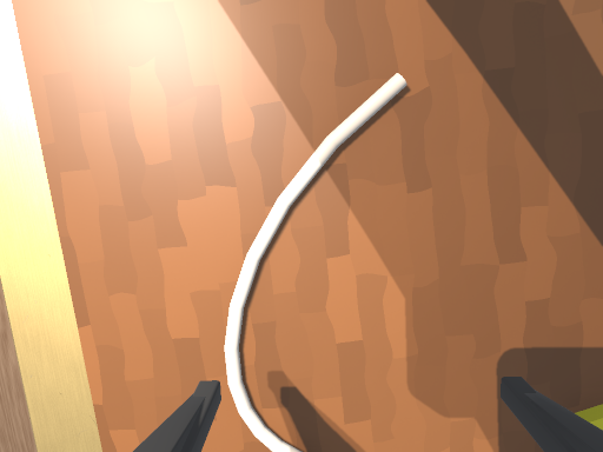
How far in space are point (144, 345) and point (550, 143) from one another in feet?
0.601

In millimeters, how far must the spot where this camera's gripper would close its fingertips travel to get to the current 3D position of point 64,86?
155

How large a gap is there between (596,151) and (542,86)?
0.109ft

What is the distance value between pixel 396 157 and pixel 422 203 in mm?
21

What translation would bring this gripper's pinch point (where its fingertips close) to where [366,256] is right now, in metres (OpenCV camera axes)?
(0.009, -0.038, 0.041)

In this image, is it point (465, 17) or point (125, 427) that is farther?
point (125, 427)

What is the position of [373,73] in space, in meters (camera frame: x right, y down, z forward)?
(0.028, -0.058, 0.160)

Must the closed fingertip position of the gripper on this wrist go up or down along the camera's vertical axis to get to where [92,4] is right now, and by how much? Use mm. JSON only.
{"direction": "up", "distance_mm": 134}

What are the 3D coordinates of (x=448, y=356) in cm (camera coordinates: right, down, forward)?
(6.1, 5.4, 17.6)

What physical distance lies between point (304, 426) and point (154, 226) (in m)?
0.106

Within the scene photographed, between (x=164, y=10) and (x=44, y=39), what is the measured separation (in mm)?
48

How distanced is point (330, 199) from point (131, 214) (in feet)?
0.264

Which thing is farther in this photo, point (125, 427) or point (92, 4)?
point (125, 427)

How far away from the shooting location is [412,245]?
169mm

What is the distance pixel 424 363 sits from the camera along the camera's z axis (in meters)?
0.177

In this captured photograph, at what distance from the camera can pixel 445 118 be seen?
162mm

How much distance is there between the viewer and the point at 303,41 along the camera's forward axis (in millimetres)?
159

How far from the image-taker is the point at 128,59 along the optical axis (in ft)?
0.527

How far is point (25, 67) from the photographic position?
0.531 ft

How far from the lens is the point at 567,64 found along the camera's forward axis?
0.518ft

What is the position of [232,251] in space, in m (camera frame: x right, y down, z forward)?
(-0.028, 0.010, 0.171)

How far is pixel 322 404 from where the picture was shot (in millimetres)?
180

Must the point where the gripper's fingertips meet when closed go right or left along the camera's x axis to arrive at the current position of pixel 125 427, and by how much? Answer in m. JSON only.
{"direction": "left", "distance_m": 0.095}

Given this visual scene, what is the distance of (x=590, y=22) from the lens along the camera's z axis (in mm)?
156
